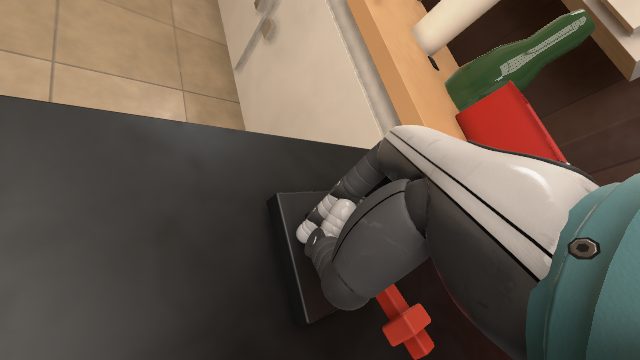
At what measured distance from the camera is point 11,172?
0.116 metres

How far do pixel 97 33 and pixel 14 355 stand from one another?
4.988 ft

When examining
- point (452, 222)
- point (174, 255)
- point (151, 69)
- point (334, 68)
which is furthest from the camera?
point (151, 69)

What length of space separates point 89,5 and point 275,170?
5.208 ft

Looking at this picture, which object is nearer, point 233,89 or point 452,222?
point 452,222

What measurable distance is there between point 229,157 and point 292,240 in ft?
0.263

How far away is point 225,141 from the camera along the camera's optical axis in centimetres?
19.6

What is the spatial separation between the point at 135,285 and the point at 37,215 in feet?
0.176

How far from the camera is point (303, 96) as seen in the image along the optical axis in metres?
0.935

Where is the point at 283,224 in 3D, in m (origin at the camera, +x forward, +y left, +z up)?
(0.177, 0.026, -0.032)

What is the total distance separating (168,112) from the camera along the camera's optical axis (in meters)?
1.163

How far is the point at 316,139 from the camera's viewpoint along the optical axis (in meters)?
0.879

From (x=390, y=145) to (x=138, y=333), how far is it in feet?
0.492

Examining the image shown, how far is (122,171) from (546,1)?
2.071 m

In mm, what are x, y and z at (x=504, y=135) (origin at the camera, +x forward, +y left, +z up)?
(685, -506, 122)

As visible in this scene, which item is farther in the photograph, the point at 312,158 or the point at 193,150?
the point at 312,158

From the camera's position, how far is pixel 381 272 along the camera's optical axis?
8.7 centimetres

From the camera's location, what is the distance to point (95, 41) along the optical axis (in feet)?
3.578

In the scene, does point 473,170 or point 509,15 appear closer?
point 473,170

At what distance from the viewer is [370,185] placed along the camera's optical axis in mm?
145

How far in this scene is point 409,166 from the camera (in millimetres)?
95

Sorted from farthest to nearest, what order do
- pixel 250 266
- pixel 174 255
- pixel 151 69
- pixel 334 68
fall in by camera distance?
pixel 151 69
pixel 334 68
pixel 250 266
pixel 174 255

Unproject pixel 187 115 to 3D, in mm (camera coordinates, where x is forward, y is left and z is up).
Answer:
(1217, 647, 315)
